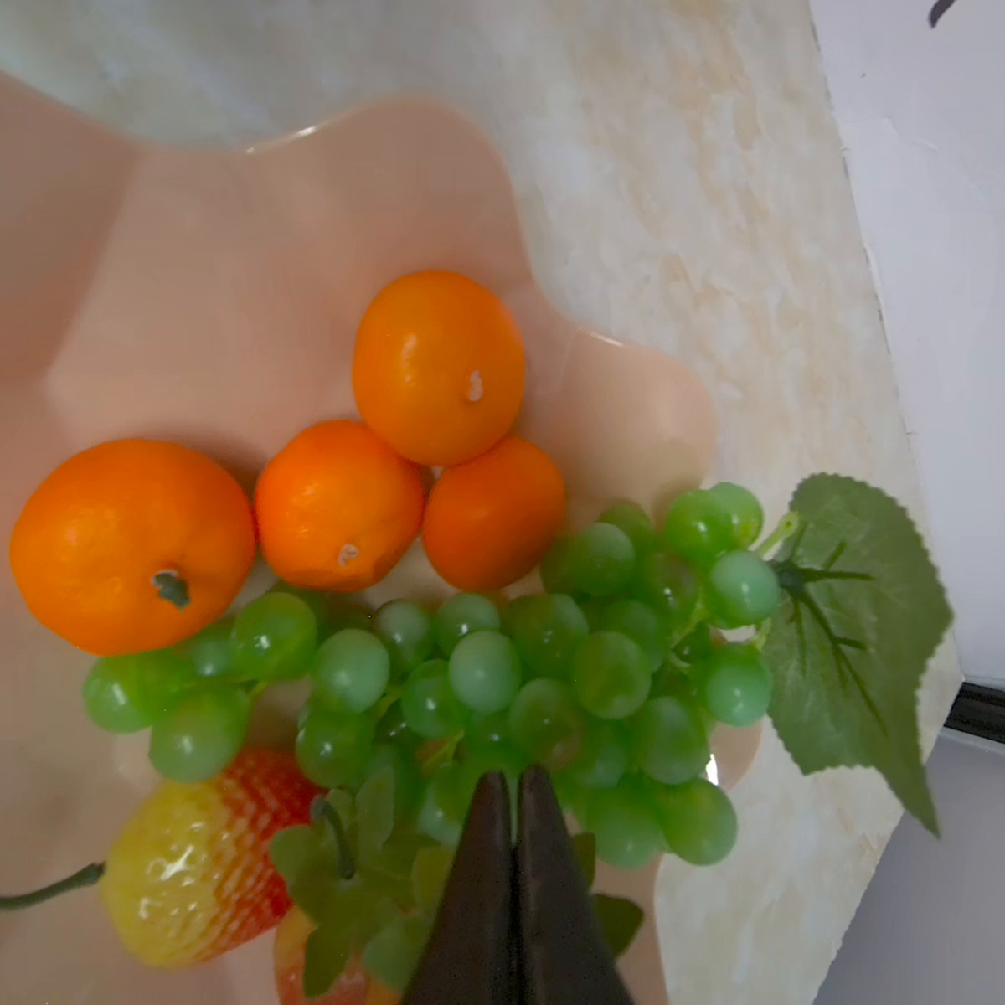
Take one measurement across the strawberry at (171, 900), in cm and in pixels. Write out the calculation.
True size ≈ 3.4 cm
Endpoints: (127, 823), (206, 960)
Size in the image = sqrt((206 - 127)^2 + (960 - 823)^2) = 158 px
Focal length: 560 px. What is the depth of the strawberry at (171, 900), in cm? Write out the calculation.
Depth = focal length * true size / size in the image = 560 * 3.4 / 158 = 12.1 cm
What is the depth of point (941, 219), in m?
0.382
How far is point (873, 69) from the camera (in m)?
0.371
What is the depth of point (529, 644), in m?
0.139
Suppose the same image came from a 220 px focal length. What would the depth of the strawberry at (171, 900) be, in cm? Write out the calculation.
Depth = focal length * true size / size in the image = 220 * 3.4 / 158 = 4.7 cm
